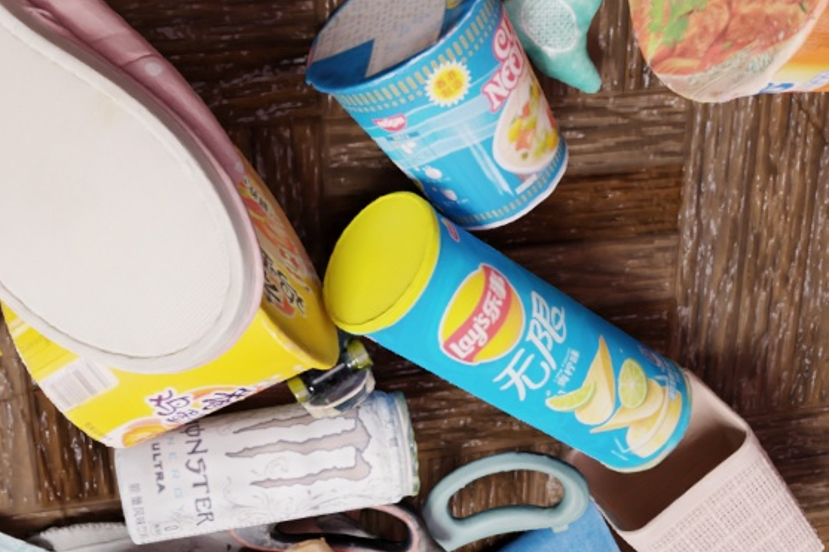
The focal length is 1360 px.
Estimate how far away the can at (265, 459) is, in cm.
68.6
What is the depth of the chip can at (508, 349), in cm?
69.2
